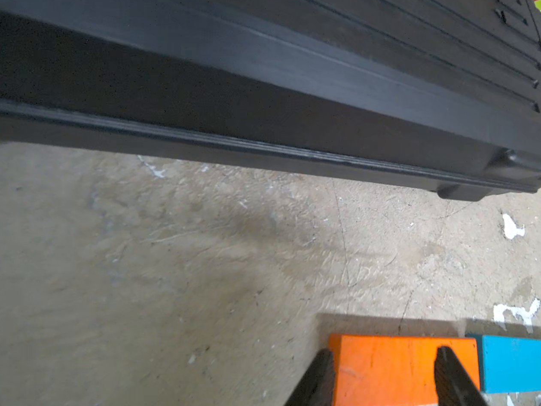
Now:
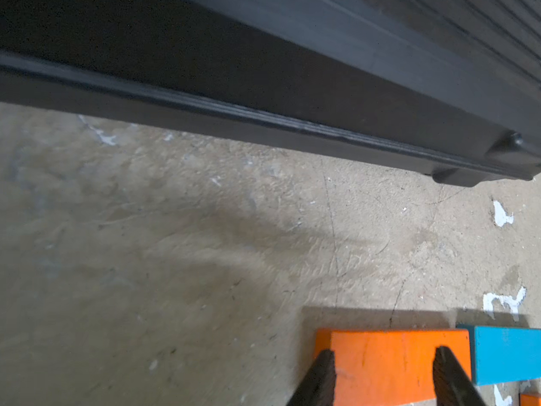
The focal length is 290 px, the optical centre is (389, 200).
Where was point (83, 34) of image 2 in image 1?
[147, 99]
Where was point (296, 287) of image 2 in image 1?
[311, 296]
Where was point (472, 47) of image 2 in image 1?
[458, 78]
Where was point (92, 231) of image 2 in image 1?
[146, 248]
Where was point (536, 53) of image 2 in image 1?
[528, 75]
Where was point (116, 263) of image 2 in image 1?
[163, 273]
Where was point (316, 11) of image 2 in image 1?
[317, 66]
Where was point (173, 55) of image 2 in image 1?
[209, 108]
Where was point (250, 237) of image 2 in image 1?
[271, 251]
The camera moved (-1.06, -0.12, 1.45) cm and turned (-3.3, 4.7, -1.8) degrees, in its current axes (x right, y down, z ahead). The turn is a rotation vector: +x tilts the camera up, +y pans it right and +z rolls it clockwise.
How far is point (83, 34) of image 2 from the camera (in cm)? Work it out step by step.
Same point in image 1: (147, 99)
Lens distortion: small, but non-square pixels can throw off triangulation
Depth by eye ~ 6.1 cm
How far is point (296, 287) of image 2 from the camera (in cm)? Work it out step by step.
Same point in image 1: (311, 296)
Lens distortion: small, but non-square pixels can throw off triangulation
Depth by eye ~ 12.7 cm
